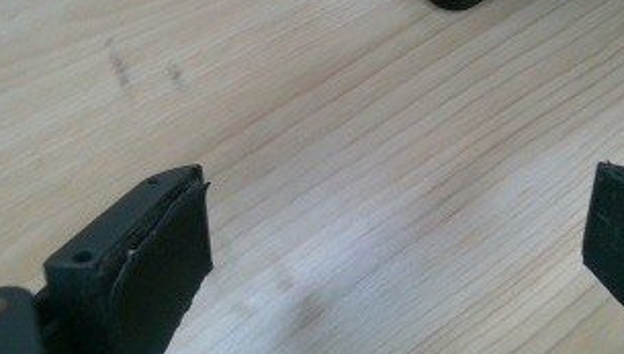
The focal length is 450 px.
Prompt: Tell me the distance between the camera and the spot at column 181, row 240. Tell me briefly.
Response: Around 0.085 m.

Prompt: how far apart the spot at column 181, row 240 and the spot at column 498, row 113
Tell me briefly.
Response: 0.126 m

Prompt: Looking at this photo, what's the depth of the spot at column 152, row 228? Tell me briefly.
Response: Close to 0.077 m.

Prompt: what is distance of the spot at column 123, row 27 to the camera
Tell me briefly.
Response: Maybe 0.210 m.

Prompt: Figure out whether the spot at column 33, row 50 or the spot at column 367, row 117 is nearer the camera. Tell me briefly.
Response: The spot at column 367, row 117, it seems.

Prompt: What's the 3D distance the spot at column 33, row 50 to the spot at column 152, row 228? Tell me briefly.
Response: Roughly 0.183 m in a straight line.

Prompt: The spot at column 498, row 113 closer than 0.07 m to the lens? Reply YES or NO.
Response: NO

